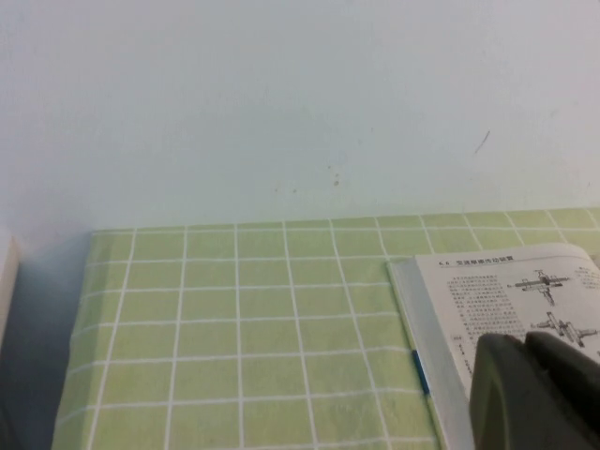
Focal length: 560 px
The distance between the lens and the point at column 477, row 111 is 545 millimetres.
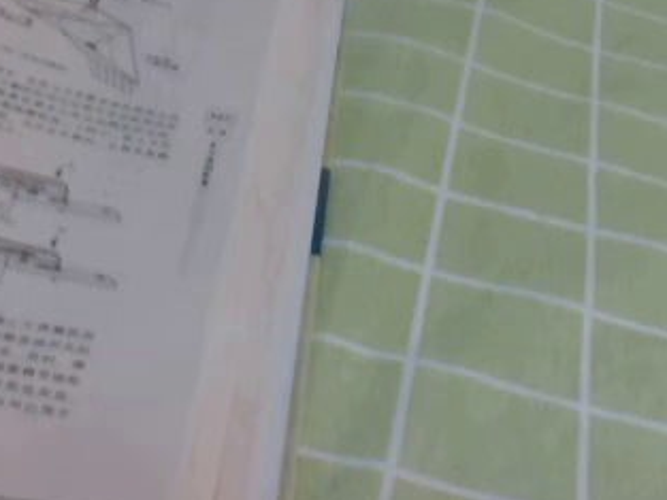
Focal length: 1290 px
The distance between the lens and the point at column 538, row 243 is 396 millimetres.
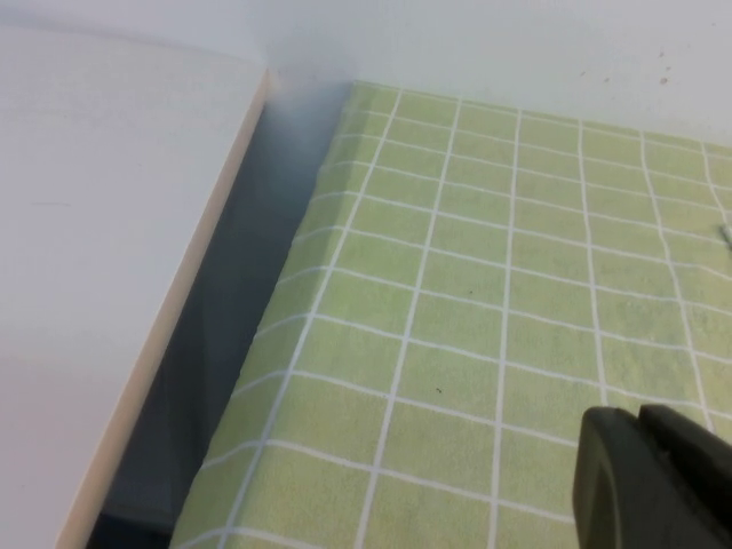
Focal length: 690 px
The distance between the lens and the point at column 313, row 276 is 363 millimetres.
